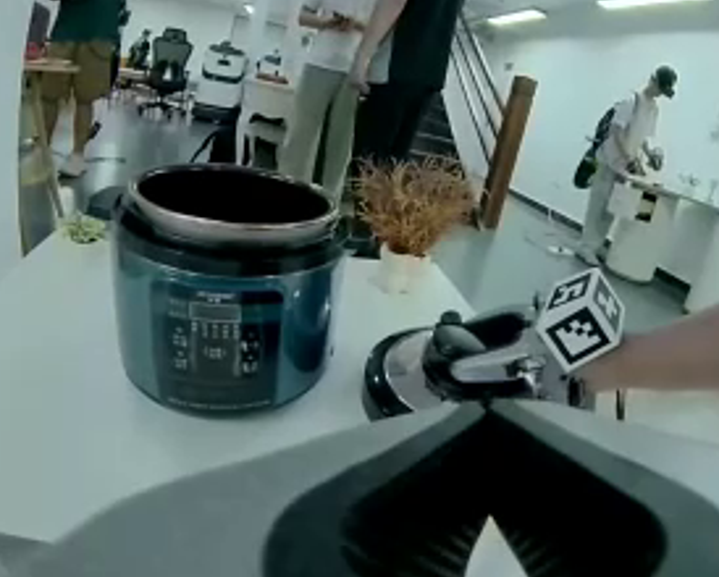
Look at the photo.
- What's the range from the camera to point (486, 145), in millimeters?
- It's about 3134 millimeters away.
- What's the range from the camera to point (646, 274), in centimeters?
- About 250.7 centimeters.
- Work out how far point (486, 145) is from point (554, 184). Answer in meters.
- Around 1.243 meters.
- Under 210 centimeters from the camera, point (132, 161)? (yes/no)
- no
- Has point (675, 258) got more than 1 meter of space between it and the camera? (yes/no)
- yes
